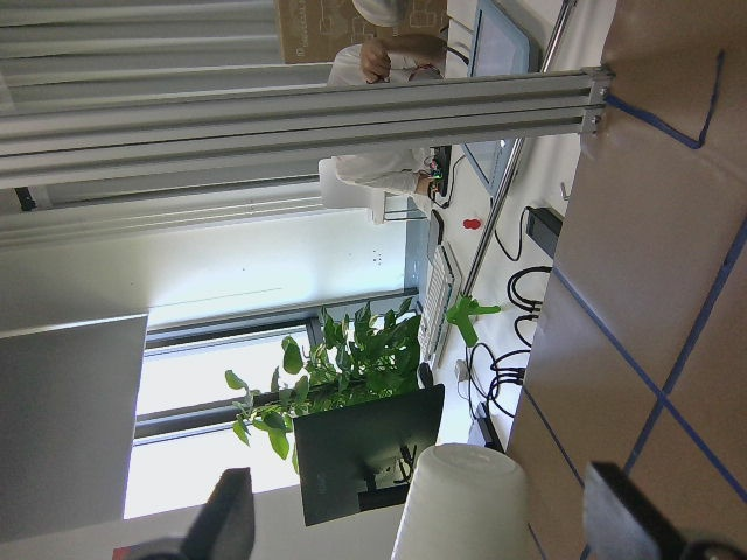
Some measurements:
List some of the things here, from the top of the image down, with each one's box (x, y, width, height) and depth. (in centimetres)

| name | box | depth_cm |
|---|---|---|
| black power adapter | [526, 208, 37, 50] | 84.1 |
| white keyboard | [418, 243, 44, 119] | 134.9 |
| green plastic part | [446, 295, 55, 51] | 108.2 |
| black computer monitor | [294, 385, 151, 141] | 118.0 |
| black power adapter | [468, 402, 37, 51] | 124.3 |

